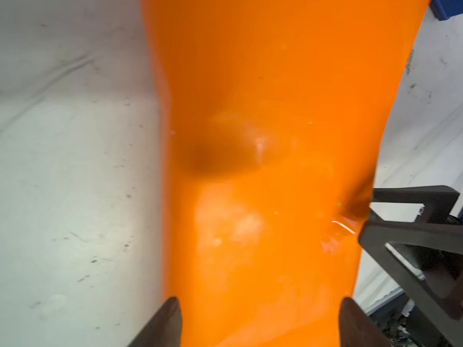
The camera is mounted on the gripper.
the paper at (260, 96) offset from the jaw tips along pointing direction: 67 millimetres
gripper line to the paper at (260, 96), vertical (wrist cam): Up 58 millimetres
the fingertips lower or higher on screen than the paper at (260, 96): Lower
